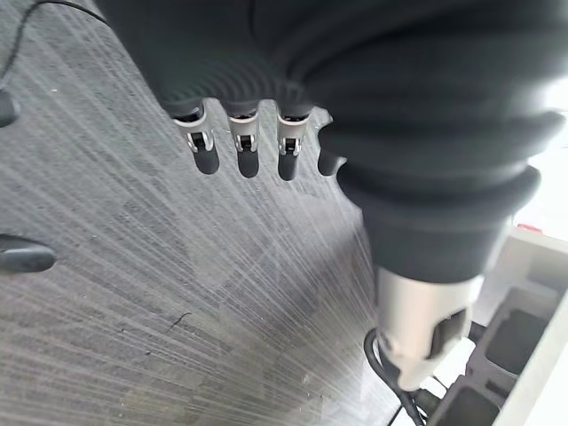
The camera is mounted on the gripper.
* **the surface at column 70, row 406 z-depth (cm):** 68.2
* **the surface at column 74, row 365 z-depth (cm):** 65.6
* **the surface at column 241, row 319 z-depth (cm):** 98.0
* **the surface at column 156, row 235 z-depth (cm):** 67.7
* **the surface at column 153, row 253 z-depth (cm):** 68.8
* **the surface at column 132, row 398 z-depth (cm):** 79.5
